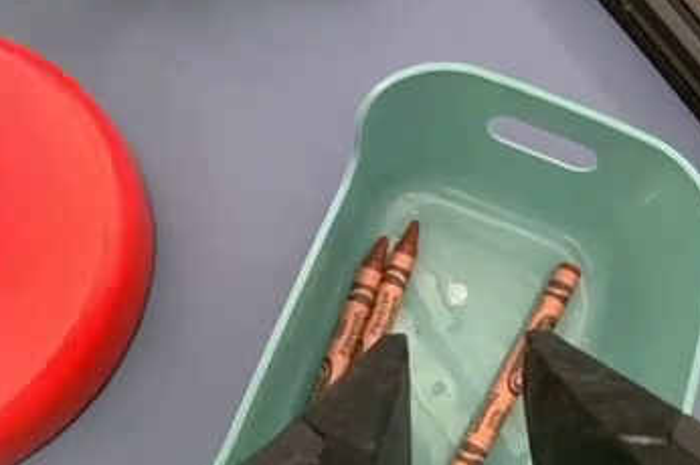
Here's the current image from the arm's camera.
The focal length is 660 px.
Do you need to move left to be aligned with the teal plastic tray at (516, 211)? no
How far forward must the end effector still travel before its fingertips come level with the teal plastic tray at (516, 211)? 4.8 inches
